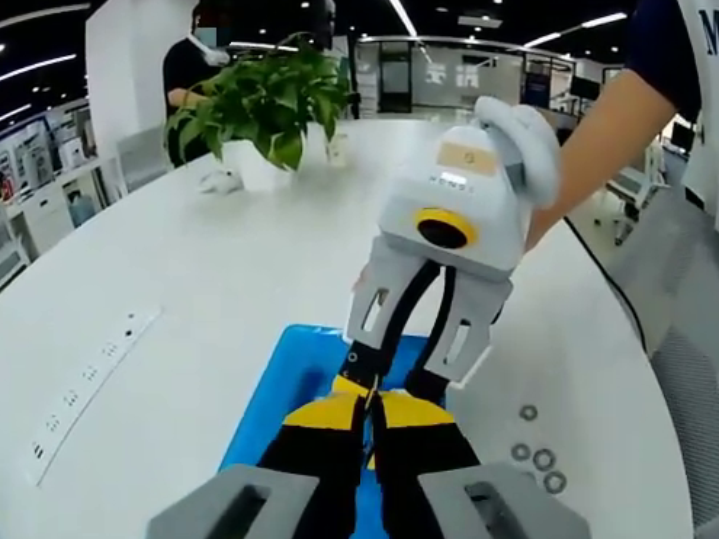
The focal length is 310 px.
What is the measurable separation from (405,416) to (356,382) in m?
0.071

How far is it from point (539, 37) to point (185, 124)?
646.9cm

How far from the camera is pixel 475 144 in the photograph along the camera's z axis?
0.393 feet

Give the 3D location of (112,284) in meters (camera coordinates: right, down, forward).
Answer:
(-0.396, 0.029, 0.373)

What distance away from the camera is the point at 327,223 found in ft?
1.648

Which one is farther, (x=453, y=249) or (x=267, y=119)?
(x=267, y=119)

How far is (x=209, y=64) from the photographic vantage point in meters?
1.102

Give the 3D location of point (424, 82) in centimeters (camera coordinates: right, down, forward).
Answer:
(131.1, -376.9, 525.1)

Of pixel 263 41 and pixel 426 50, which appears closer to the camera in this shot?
pixel 263 41

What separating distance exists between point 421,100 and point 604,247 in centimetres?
497.7

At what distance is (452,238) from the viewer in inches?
5.05

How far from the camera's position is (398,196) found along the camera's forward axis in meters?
0.129

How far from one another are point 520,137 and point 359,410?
13.2cm

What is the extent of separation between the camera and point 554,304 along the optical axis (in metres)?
0.306

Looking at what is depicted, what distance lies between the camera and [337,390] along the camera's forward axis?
0.527ft

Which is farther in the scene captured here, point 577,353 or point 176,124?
point 176,124

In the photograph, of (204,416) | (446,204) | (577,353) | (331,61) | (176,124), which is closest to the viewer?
(446,204)

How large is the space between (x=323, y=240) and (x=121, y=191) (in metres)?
2.222

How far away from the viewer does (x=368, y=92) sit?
221.57 inches

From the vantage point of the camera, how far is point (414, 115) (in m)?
5.587

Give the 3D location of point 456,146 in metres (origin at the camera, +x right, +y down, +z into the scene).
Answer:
(0.042, -0.054, 0.121)

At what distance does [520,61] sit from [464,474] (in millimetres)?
6740

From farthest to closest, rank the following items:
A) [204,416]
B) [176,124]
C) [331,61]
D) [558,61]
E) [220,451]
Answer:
1. [558,61]
2. [331,61]
3. [176,124]
4. [204,416]
5. [220,451]
